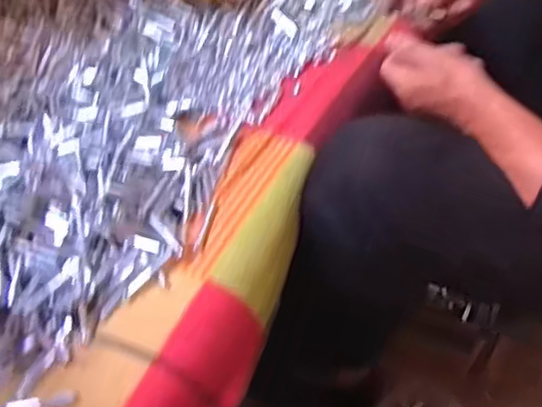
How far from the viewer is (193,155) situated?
2.172 feet

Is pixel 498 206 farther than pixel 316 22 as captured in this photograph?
No

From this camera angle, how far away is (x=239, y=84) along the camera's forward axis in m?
0.743

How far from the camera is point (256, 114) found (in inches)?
28.03

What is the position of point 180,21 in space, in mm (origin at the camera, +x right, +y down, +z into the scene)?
(-109, -221, 775)

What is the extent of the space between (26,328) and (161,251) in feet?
0.418

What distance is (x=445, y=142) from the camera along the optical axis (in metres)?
0.580

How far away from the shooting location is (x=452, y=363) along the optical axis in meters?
0.882

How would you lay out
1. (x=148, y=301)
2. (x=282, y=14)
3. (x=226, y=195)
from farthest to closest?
(x=282, y=14) → (x=226, y=195) → (x=148, y=301)

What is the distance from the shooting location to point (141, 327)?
55.7 cm

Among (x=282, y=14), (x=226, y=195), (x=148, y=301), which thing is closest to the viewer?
(x=148, y=301)

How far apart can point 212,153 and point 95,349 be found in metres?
0.228

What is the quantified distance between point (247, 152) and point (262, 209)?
0.079 metres

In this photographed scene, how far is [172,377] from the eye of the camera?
1.751 ft

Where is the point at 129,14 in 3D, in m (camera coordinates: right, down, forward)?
(-0.177, -0.238, 0.801)

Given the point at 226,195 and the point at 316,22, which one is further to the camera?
the point at 316,22

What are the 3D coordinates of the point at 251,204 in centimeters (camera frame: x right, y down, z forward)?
(-1.8, 0.0, 63.3)

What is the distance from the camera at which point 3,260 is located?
1.848 feet

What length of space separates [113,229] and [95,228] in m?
0.016

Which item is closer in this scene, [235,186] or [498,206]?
[498,206]

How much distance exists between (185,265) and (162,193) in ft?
0.267

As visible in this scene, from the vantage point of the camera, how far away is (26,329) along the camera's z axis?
1.794 feet

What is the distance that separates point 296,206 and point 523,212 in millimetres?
215
